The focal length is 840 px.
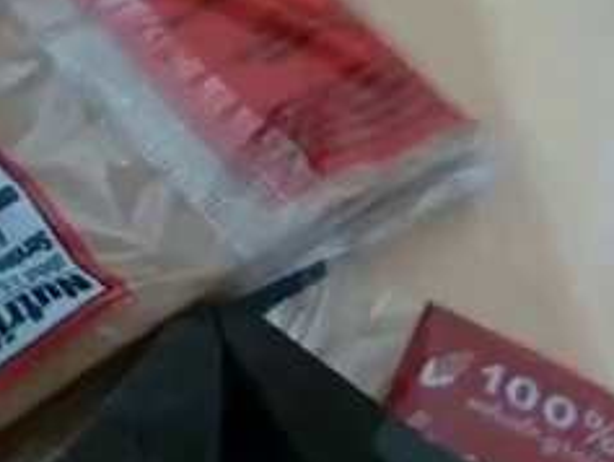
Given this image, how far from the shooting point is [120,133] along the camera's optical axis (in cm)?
10.8

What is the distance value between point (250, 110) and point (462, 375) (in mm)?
42

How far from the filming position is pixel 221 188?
10.6cm

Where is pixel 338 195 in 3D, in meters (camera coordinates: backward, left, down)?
(-0.110, -0.003, -0.005)

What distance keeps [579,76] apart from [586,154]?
17 millimetres

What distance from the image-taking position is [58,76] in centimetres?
11.2

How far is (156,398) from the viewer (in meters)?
0.077

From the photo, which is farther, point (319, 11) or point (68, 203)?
point (319, 11)

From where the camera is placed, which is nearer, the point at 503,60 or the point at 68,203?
the point at 68,203

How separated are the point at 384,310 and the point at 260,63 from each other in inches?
1.49

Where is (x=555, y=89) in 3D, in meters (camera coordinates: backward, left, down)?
(-0.148, -0.040, -0.023)

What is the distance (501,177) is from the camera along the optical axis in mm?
137

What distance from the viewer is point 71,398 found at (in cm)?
9.8

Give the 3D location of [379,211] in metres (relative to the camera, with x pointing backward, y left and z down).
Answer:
(-0.118, -0.009, -0.003)

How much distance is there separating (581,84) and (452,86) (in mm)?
22

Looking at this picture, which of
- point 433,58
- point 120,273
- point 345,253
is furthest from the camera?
point 433,58

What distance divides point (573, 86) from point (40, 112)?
89 millimetres

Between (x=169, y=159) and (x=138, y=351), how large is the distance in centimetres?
2.5

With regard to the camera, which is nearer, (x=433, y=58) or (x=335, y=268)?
(x=335, y=268)

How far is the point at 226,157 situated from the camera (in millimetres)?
109

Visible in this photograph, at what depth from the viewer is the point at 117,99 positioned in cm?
11.1

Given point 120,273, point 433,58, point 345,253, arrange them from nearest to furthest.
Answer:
1. point 120,273
2. point 345,253
3. point 433,58

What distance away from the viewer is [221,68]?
0.116 metres
